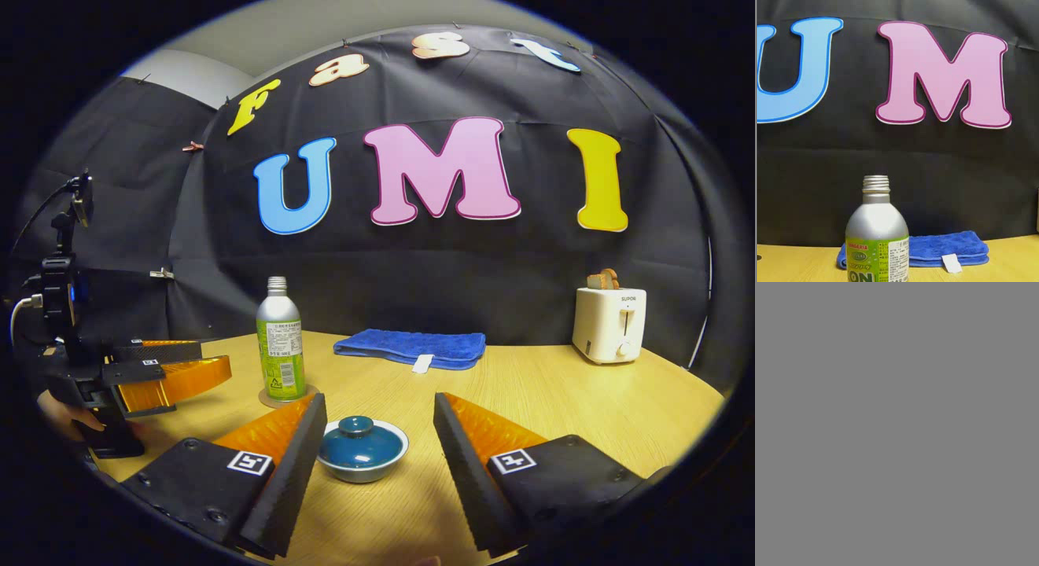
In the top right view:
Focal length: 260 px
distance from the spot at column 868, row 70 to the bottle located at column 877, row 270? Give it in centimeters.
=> 55.1 cm
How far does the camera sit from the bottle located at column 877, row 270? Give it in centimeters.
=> 19.9 cm
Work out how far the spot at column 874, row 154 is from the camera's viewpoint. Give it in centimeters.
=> 61.6 cm
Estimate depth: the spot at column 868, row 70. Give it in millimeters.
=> 629 mm
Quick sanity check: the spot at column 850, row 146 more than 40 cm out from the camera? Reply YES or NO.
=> YES
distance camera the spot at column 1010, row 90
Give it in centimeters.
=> 69.9 cm
